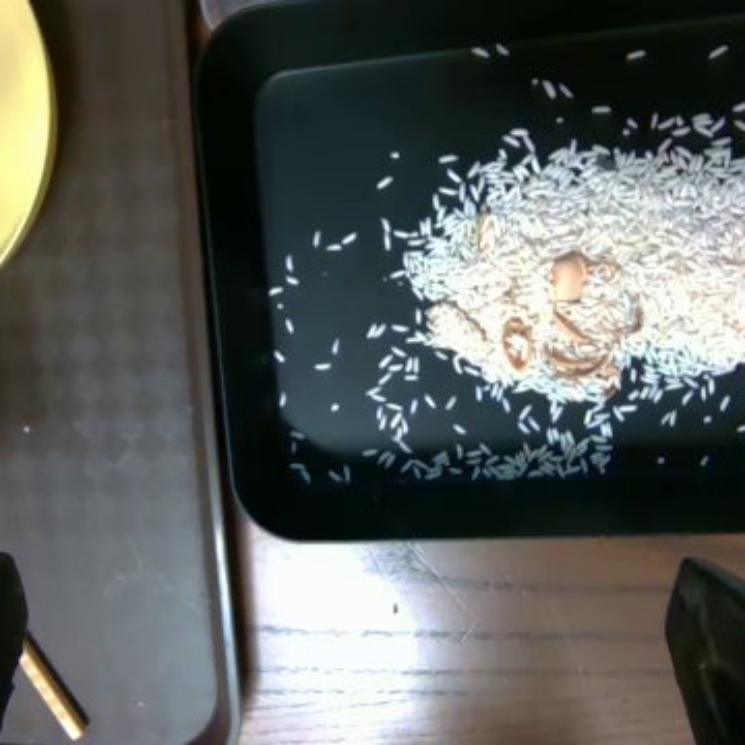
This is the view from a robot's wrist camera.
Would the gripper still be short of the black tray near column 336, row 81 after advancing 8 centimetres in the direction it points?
yep
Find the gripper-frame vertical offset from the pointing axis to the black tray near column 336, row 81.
up 6.5 centimetres
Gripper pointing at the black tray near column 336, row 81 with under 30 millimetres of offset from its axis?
nope
